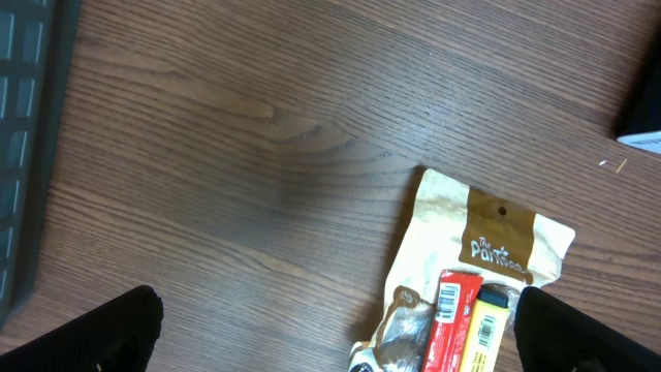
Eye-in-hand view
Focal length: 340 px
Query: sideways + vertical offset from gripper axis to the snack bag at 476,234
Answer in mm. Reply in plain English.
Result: The sideways and vertical offset from the gripper's axis to the snack bag at 476,234 is 115 millimeters to the right and 77 millimeters down.
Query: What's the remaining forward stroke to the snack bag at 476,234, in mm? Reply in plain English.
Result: Along the gripper's pointing direction, the snack bag at 476,234 lies ahead of the fingertips by 149 millimeters.
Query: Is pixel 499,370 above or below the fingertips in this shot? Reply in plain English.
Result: Pixel 499,370 appears below the fingertips in the shot.
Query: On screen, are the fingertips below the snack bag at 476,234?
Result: Yes.
